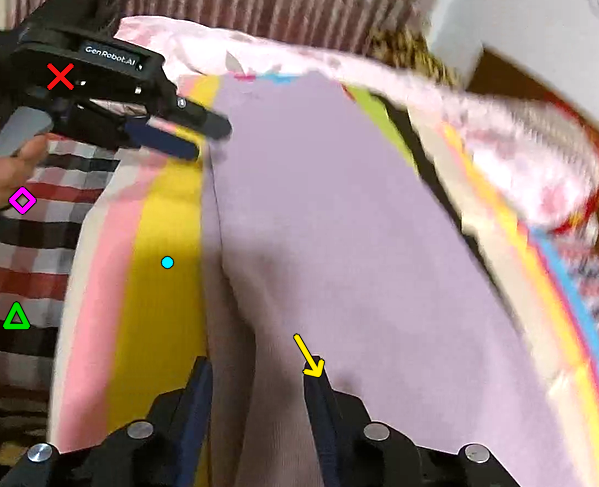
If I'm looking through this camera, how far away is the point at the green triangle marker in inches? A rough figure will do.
12 inches.

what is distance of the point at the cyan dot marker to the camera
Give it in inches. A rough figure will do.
8 inches.

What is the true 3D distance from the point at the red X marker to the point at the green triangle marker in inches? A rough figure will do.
12 inches.

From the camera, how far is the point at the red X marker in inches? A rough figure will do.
6 inches.

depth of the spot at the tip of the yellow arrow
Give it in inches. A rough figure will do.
4 inches.

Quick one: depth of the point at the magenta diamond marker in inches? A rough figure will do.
14 inches.

